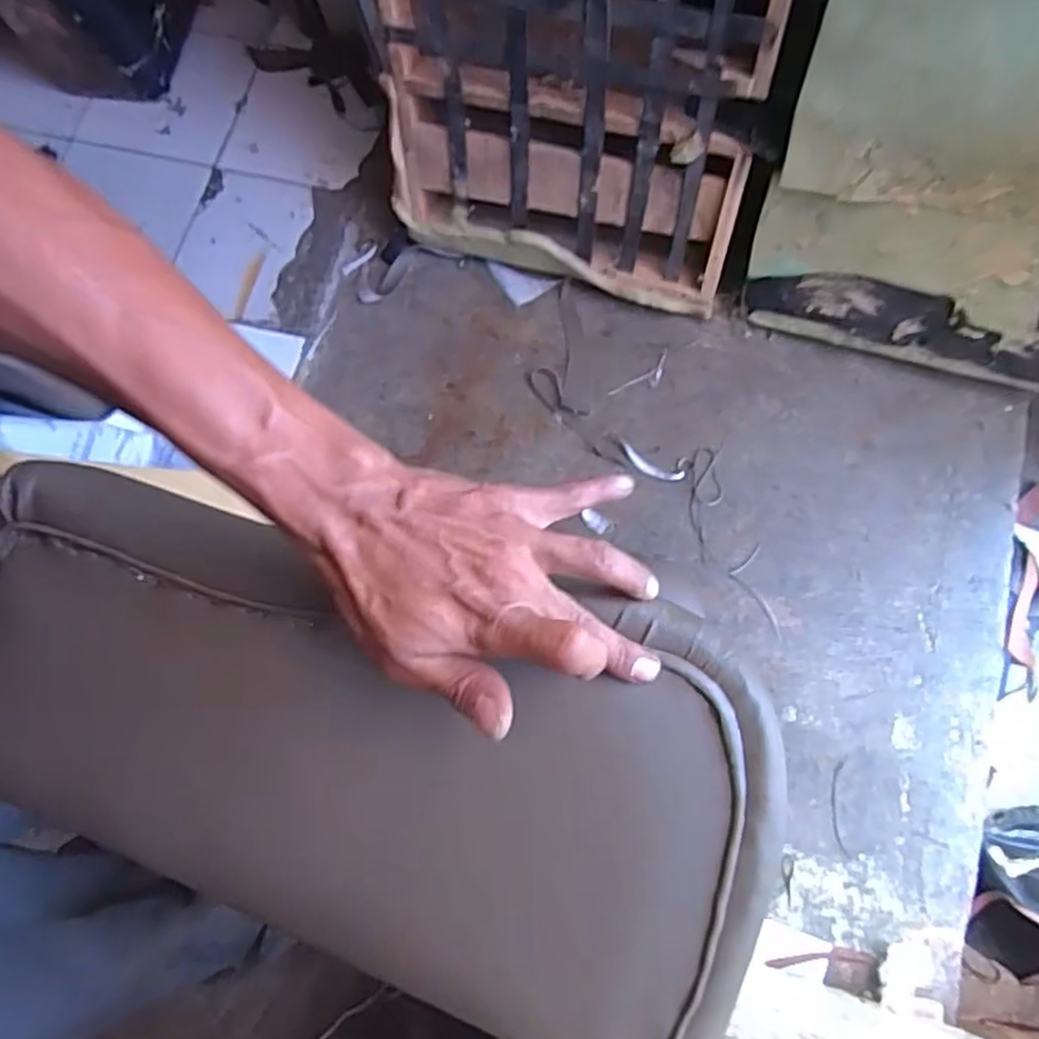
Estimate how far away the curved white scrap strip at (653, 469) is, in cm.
116.0
